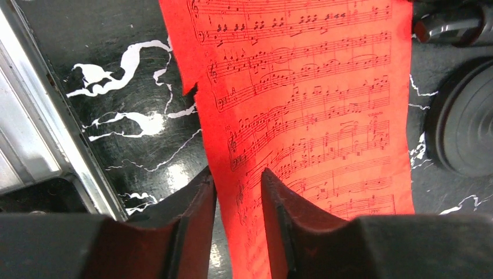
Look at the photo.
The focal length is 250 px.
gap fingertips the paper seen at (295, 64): 3.9 in
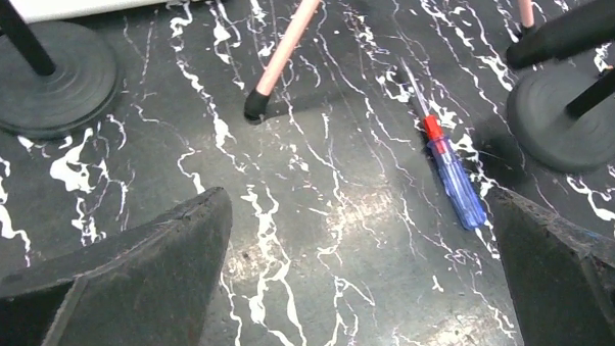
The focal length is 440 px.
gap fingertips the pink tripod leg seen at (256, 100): 11.2 in
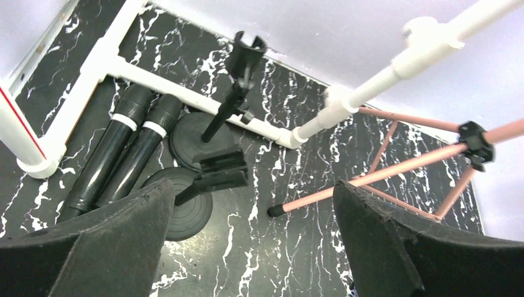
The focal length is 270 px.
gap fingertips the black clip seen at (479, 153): 14.9 in
